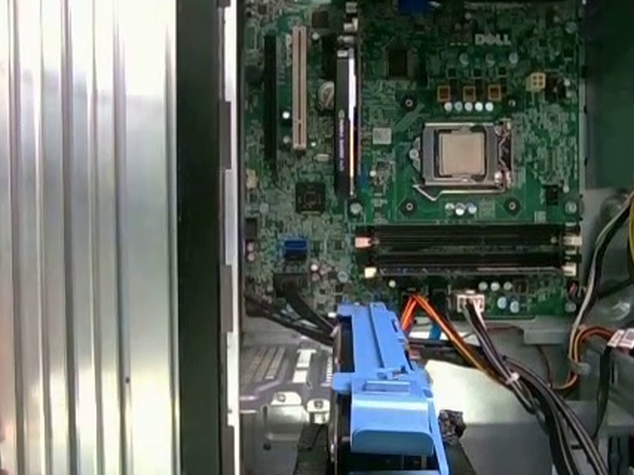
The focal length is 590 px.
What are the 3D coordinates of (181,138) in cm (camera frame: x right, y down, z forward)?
(-6.2, -4.5, 27.1)

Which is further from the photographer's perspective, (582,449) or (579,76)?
(579,76)

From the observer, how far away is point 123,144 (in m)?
0.45

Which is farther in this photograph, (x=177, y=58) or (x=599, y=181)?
(x=599, y=181)

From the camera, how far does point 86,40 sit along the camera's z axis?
44.4 cm

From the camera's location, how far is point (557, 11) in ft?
1.35

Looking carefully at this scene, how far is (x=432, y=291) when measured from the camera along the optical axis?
405mm

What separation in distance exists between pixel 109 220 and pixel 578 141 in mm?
353

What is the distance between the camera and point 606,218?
0.43m

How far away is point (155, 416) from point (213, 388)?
0.677ft

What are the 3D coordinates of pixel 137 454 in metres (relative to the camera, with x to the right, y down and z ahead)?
(-0.136, 0.165, 0.457)

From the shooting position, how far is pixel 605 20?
0.39 m

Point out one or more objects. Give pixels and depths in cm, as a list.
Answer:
- blue bracket (389, 429): 12.6 cm

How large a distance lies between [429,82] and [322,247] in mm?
142

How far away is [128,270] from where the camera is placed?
45.0 centimetres

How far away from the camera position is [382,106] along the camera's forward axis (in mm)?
419

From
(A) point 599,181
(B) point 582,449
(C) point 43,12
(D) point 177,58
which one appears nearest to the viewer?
(D) point 177,58
